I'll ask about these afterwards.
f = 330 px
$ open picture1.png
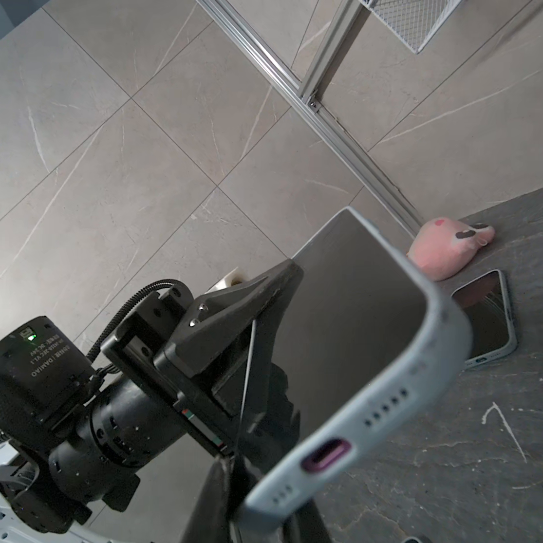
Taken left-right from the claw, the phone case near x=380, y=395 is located 2.7 cm right.
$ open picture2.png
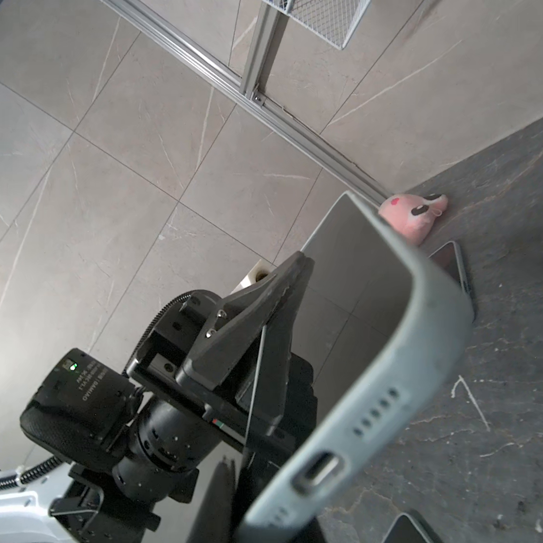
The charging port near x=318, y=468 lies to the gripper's right.
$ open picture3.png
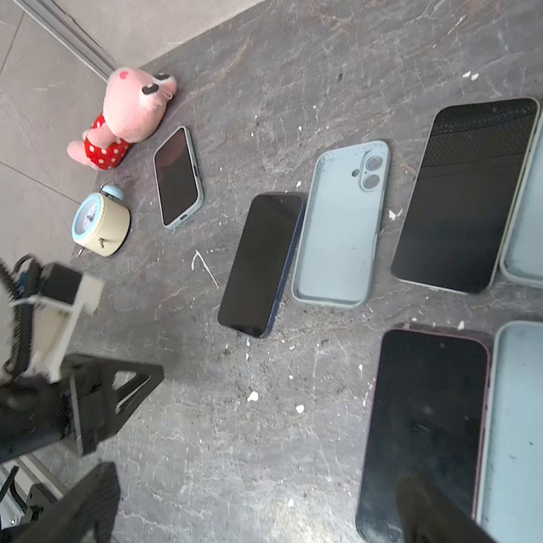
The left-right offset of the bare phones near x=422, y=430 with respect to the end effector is 11.9 cm right.
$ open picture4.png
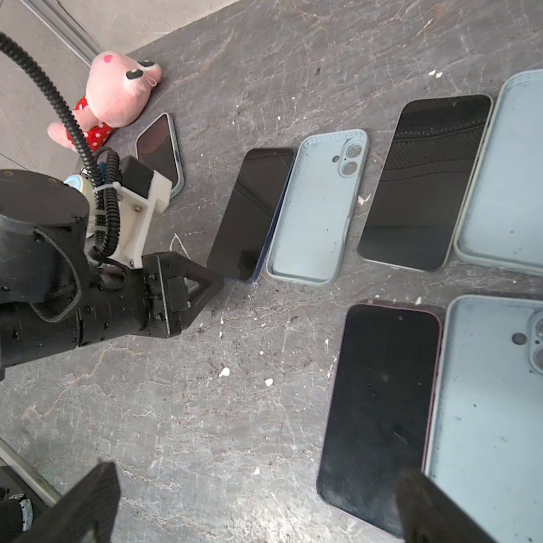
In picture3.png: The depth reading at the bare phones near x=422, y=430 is 23.0 cm.
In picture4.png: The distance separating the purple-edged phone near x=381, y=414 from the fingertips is 17.8 cm.
